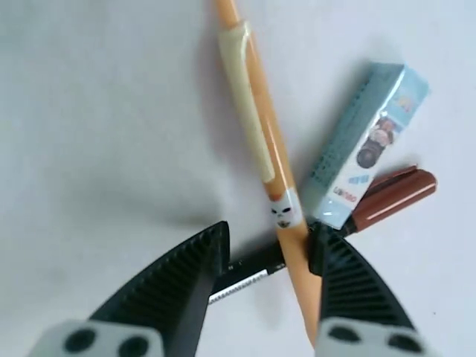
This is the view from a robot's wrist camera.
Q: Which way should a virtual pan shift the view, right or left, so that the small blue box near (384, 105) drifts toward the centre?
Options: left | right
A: right
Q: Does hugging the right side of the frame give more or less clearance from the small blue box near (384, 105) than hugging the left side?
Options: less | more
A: less
